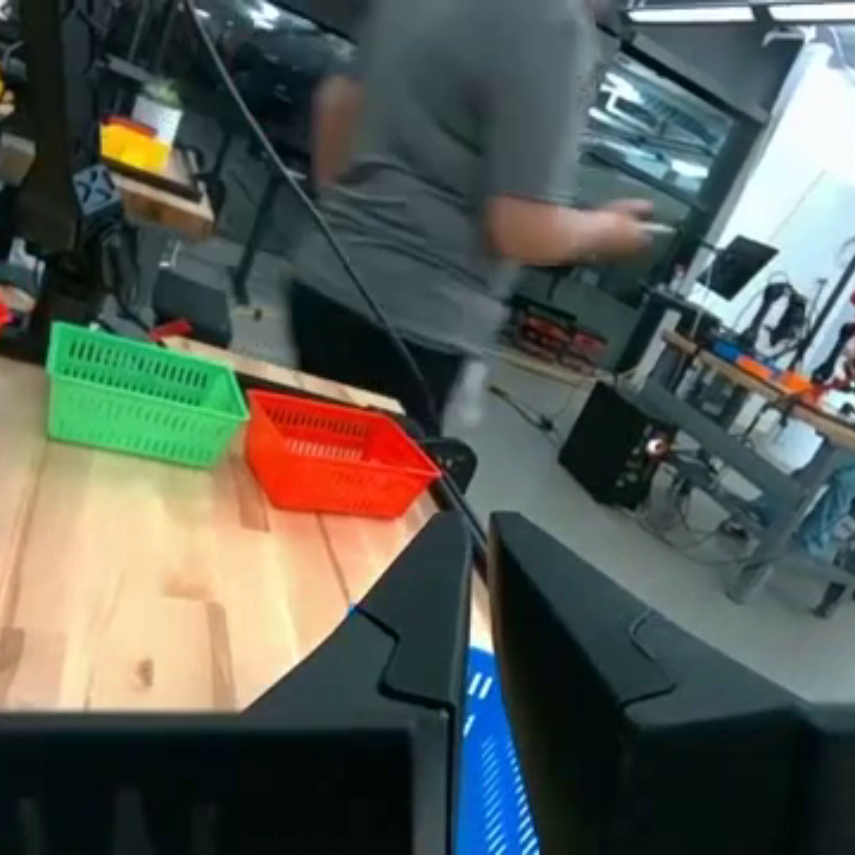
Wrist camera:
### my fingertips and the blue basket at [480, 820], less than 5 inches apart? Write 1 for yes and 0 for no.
0

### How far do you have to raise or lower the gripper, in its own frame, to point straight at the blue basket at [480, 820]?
8.7 inches down

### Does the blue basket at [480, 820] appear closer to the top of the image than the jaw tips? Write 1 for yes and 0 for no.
0

